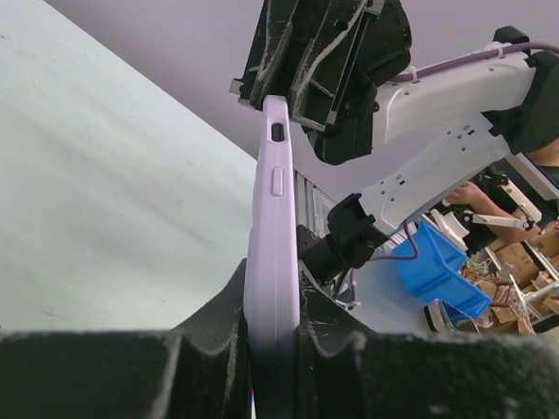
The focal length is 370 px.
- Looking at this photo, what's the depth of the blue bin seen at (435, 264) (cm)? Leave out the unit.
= 81.1
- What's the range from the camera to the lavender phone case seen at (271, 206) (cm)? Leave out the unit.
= 11.3
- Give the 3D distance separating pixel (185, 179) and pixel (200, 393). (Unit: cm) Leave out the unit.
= 52.7
